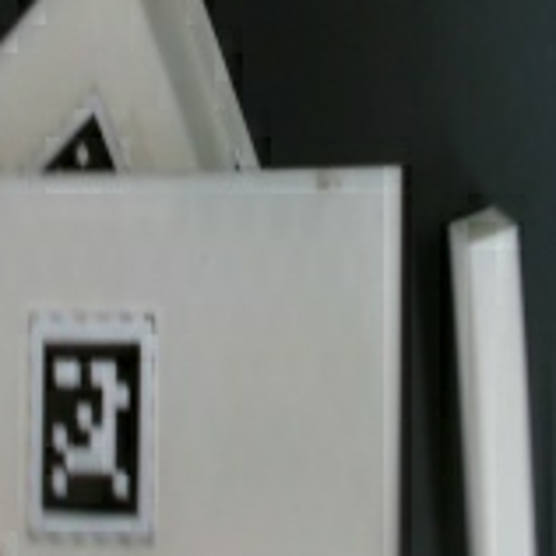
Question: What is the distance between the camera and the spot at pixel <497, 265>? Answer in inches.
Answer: 10.0 in

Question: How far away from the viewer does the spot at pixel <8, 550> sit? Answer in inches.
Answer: 4.2 in

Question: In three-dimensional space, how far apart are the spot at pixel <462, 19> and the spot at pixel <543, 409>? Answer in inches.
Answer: 4.7 in

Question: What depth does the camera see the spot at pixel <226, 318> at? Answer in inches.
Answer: 4.1 in

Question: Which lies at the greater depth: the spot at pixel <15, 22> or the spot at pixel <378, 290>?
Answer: the spot at pixel <15, 22>

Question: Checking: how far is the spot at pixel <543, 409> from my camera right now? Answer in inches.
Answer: 11.6 in

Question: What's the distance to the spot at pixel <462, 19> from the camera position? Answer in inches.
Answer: 10.6 in

